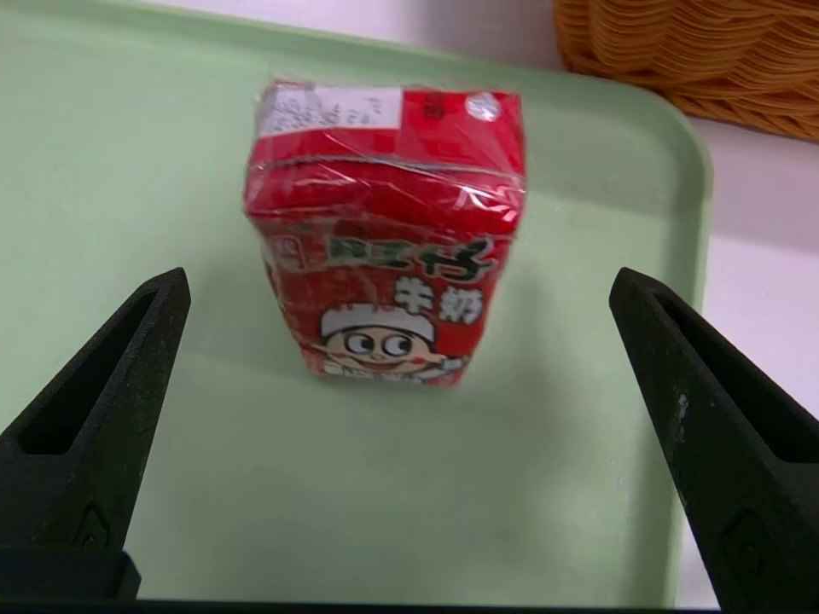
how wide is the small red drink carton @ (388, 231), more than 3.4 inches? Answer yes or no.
no
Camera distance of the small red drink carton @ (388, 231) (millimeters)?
94 millimeters or so.
